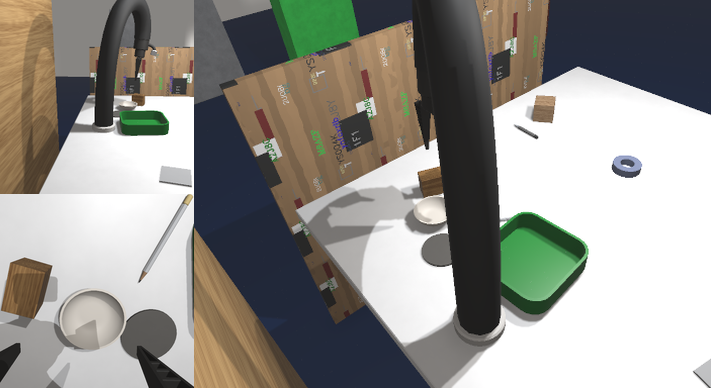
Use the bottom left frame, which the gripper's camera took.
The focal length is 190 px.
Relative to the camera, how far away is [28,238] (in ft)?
0.785

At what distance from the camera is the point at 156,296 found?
0.276 m

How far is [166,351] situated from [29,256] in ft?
0.818

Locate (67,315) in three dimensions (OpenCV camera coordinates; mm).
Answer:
(-41, 34, 258)

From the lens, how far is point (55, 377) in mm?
301

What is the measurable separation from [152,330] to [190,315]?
0.062 metres

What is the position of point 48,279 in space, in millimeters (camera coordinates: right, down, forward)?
(-65, -16, 252)

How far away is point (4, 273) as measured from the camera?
249 millimetres

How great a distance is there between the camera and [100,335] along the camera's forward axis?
0.898ft

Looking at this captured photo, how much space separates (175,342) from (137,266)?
139mm

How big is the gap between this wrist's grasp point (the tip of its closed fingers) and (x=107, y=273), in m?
0.150

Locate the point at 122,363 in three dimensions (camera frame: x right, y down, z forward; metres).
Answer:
(0.041, 0.118, 0.304)

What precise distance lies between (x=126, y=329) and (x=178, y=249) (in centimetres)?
13.5

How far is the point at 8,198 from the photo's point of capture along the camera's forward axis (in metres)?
0.225

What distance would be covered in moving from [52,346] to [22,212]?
193 millimetres

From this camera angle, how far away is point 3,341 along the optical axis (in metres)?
0.277

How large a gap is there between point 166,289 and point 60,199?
18.7 cm

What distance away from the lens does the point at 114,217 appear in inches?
9.47

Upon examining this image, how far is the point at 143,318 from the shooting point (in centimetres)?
27.9
